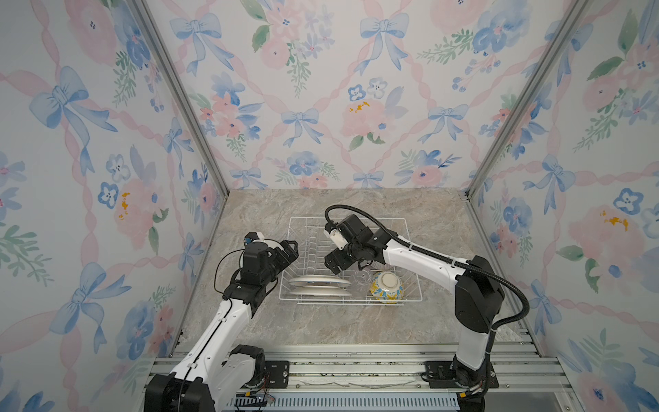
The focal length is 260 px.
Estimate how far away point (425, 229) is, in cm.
109.9
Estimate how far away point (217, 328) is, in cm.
49.7
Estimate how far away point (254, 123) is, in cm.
99.7
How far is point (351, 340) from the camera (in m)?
0.82
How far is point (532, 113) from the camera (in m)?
0.88
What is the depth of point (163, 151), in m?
0.83
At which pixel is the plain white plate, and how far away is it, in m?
(321, 289), 0.930 m
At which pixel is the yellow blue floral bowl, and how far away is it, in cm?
(386, 287), 85.1 cm
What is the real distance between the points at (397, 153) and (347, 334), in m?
0.74
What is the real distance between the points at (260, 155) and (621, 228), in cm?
114.8
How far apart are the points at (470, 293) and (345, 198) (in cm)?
79.5
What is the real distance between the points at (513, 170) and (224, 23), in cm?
109.8
